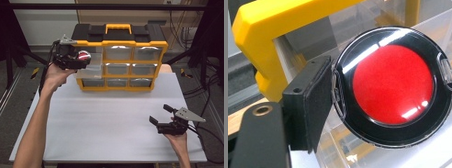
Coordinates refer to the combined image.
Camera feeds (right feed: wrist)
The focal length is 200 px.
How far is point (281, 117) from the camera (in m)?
0.061
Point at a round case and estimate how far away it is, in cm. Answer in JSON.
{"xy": [392, 85], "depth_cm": 8.2}
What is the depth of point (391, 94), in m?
0.082
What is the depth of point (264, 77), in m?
0.130
